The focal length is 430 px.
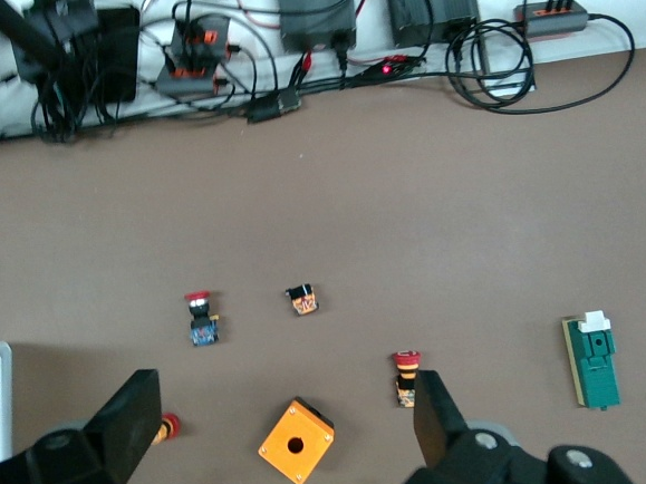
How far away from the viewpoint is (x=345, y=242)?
672 mm

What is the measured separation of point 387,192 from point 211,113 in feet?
1.043

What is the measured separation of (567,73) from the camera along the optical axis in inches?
26.91

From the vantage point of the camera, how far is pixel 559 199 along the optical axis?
66.0cm

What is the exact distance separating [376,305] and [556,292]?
0.881 ft

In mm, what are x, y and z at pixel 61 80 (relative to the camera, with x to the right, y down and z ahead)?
(-405, -250, 661)

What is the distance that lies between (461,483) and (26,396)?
78.5 cm

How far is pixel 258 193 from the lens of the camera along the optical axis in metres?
0.690

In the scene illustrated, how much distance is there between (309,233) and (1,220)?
1.688 feet

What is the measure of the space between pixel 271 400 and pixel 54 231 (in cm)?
44.8

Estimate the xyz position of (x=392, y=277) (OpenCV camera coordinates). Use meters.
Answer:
(0.105, 0.053, 0.661)

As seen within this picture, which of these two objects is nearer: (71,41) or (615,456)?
(615,456)

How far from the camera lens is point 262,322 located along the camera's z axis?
2.177ft

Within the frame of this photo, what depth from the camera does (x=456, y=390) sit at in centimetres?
63.4

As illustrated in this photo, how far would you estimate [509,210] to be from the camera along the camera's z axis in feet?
2.174

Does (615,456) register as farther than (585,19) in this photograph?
No

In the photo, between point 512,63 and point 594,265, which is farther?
point 512,63

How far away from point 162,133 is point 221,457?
51.9 cm

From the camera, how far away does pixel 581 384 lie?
0.607 metres

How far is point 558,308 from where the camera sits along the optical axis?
0.640 m

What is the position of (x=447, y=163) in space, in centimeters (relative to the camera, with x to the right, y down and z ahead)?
(19.6, -12.4, 67.7)
